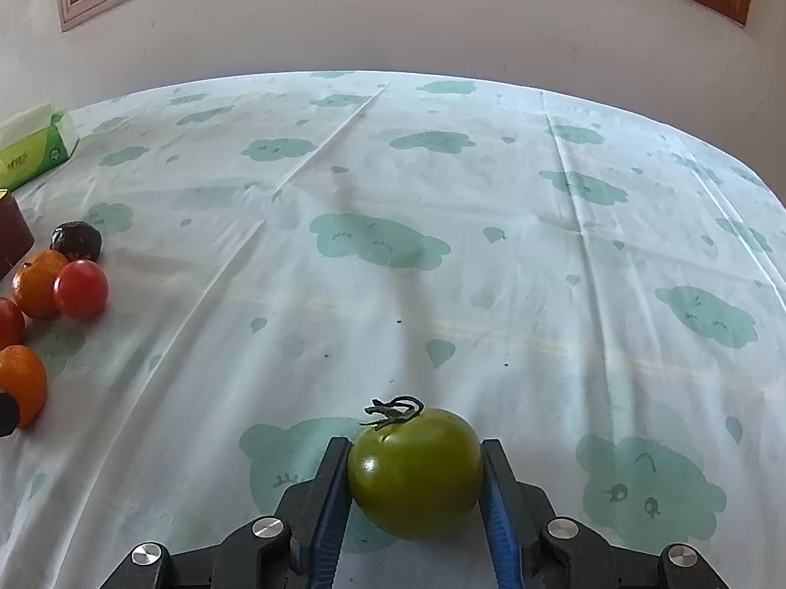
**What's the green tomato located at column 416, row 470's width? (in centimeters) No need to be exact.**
3 cm

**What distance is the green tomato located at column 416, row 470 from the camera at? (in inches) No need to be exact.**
4 in

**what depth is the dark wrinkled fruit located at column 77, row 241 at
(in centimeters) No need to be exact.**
17 cm

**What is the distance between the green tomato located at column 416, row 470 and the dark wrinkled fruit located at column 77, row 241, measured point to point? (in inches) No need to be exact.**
9 in

